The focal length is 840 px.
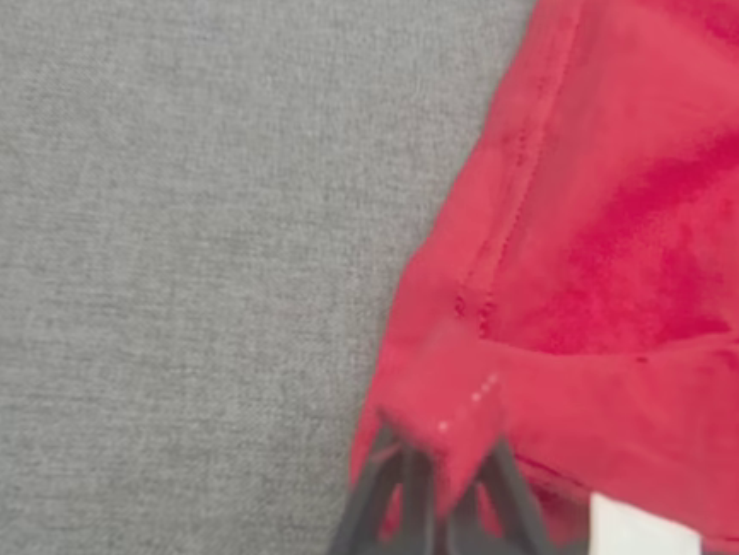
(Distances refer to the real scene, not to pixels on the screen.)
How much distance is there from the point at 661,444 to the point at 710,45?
10.1cm

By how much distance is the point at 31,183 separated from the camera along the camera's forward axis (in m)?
0.164

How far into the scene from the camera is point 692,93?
0.172 metres

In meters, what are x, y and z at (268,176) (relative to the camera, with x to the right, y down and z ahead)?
(-0.020, -0.020, 0.173)

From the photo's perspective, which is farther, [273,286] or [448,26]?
[448,26]

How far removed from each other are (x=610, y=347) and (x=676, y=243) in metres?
0.027

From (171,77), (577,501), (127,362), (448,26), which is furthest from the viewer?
(448,26)

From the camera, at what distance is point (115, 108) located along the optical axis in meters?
0.178

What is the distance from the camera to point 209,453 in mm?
139

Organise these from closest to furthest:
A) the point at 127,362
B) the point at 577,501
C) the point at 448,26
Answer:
the point at 577,501 < the point at 127,362 < the point at 448,26

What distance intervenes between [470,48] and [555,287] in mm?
83

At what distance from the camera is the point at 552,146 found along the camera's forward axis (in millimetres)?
169

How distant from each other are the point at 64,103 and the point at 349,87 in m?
0.059

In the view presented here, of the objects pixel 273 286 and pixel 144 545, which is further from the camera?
pixel 273 286

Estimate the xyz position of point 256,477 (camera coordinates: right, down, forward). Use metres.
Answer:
(-0.018, 0.033, 0.138)

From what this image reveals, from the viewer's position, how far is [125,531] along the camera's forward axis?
0.131 metres

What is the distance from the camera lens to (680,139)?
164 mm

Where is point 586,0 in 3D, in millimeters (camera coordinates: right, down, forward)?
(51, -64, 195)

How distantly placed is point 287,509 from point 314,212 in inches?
2.37

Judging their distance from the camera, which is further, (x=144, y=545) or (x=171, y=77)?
(x=171, y=77)

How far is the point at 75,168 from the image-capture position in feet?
0.550

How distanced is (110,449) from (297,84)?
91 mm

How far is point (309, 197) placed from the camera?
0.563 feet
